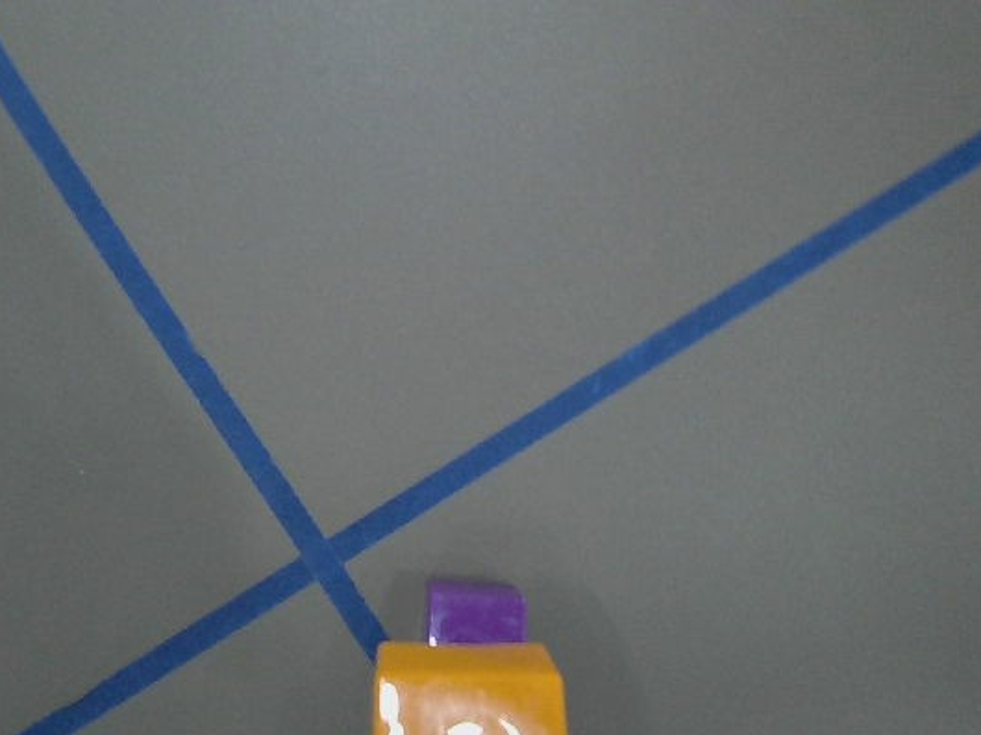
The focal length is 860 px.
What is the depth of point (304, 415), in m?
0.29
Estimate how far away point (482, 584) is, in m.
0.29
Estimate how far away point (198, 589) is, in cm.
28.9
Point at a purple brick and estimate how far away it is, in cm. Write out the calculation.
Pixel: (465, 611)
Endpoints: (428, 612), (524, 612)
Span in the image = 524 - 428 = 96 px
Real span ~ 3.0 cm
Distance = focal length * real span / span in the image = 860 * 3.0 / 96 = 26.9 cm
